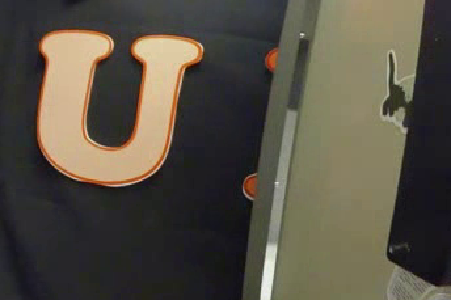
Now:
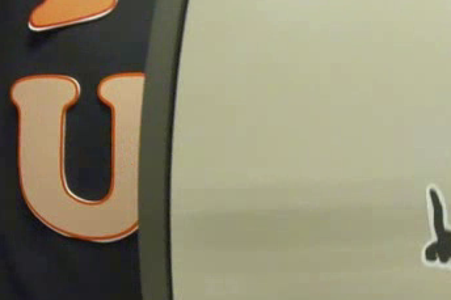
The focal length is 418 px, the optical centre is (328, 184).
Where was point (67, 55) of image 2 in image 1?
[102, 15]
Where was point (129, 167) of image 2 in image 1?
[157, 117]
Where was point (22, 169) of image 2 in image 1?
[42, 116]
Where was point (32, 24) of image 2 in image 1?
out of view
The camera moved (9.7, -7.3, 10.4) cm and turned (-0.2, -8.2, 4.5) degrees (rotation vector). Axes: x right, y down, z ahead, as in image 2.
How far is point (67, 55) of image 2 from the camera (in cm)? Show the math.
Match in image 1: (102, 15)
Lens distortion: too large to triangulate
Depth by eye ≈ 57.8 cm
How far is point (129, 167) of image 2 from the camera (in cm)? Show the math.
Match in image 1: (157, 117)
Lens distortion: too large to triangulate
Depth by eye ≈ 60.5 cm
